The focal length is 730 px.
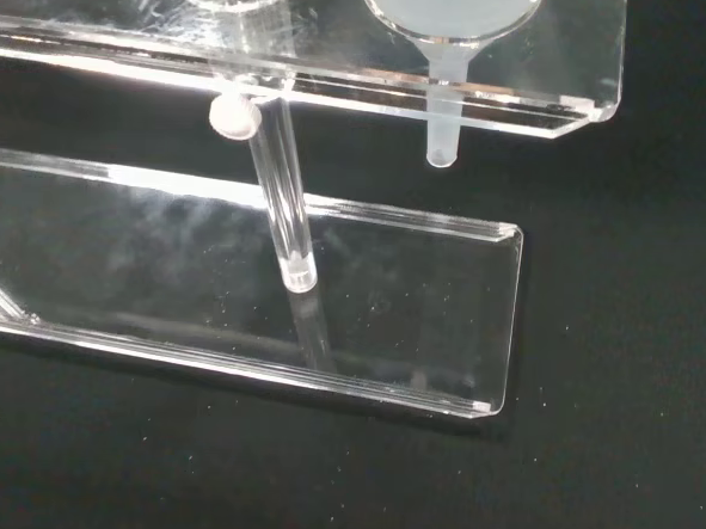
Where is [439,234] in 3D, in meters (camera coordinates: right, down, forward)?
(0.042, -0.015, 0.357)

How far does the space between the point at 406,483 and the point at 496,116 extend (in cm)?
17.9

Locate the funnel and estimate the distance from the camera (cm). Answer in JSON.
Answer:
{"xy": [448, 12], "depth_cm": 16.2}

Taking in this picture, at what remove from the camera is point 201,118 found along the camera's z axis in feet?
1.33

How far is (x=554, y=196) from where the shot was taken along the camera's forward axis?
1.207 feet

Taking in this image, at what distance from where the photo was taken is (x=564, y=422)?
1.013 ft

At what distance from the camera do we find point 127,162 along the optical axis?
39.0 centimetres

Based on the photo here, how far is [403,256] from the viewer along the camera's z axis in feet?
1.15

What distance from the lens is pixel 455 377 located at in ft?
1.05

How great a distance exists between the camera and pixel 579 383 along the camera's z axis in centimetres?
31.7

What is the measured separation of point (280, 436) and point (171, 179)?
15.1 centimetres

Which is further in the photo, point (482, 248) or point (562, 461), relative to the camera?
point (482, 248)

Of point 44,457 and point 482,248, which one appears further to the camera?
point 482,248

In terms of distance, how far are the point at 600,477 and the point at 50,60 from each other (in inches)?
9.81

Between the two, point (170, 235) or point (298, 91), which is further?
point (170, 235)

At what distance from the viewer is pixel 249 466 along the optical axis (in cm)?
30.5

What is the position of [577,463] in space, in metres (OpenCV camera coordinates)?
(0.091, 0.081, 0.300)

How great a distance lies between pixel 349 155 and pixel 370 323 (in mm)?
101
